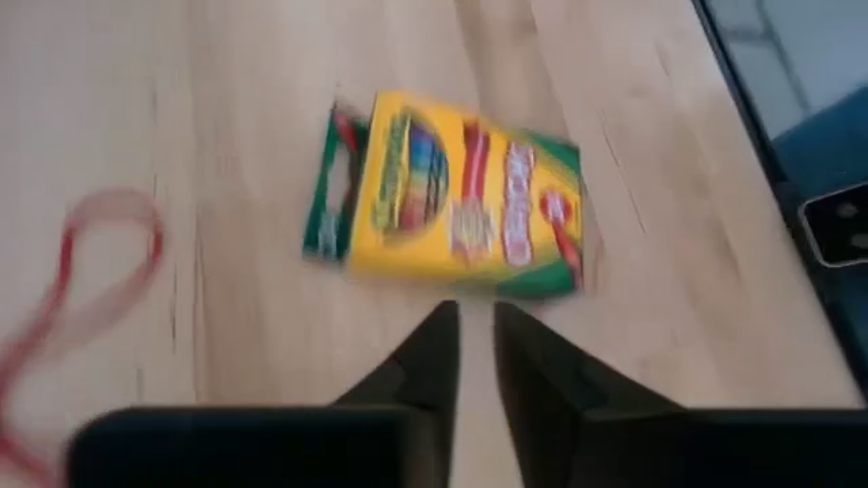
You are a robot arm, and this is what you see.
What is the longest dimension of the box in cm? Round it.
11
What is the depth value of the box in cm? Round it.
17
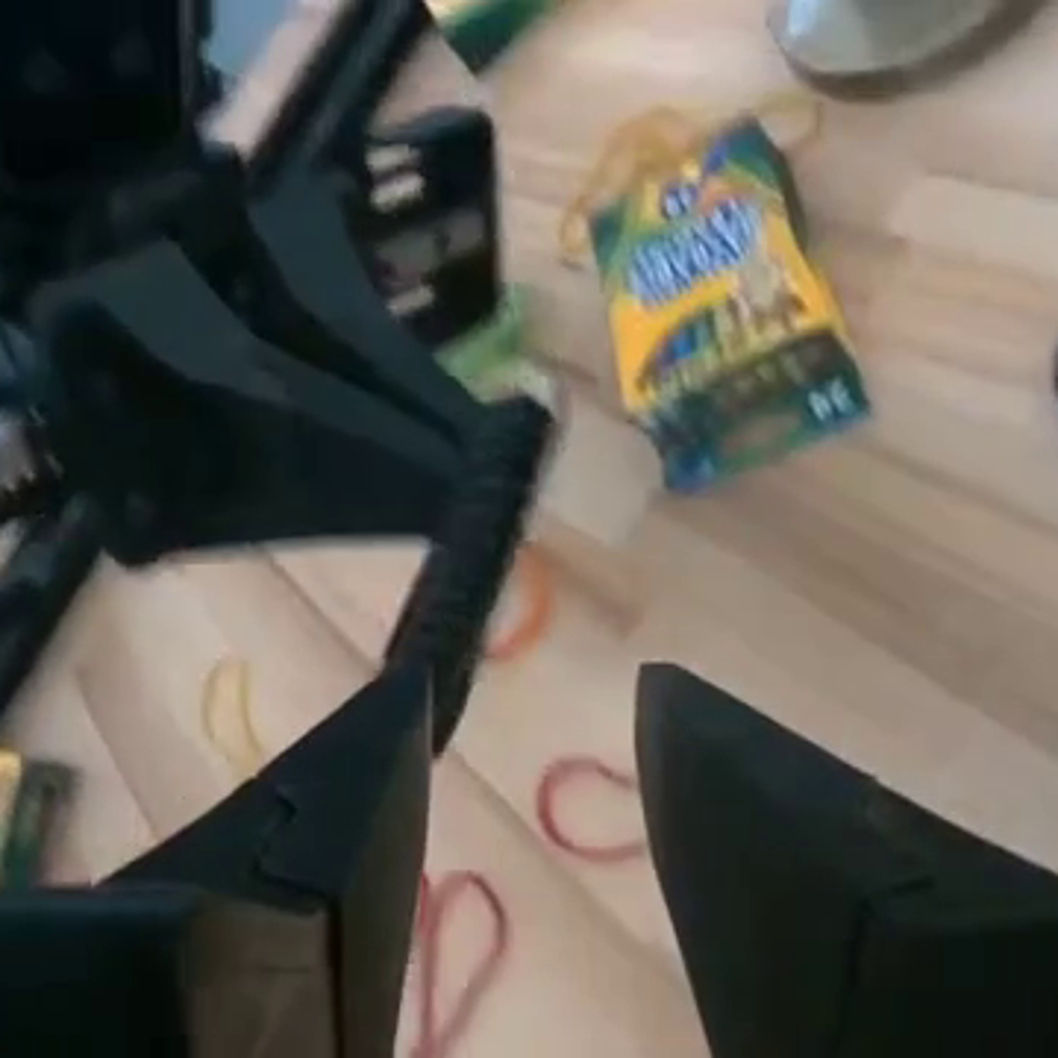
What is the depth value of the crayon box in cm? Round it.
32
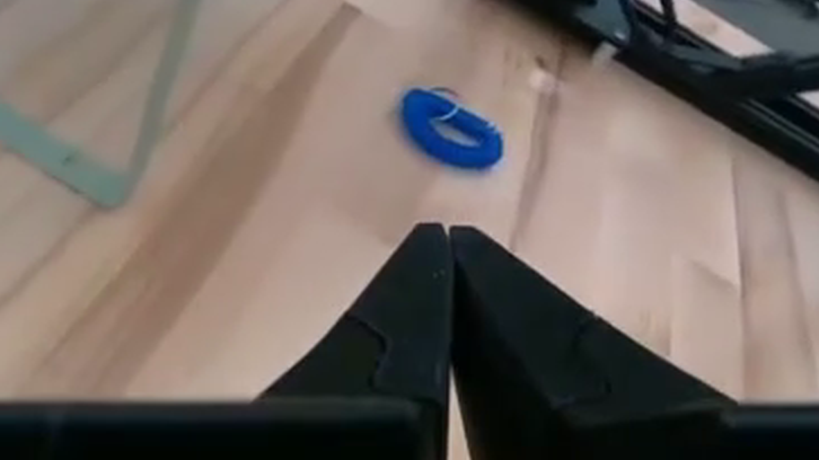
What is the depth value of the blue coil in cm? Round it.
39
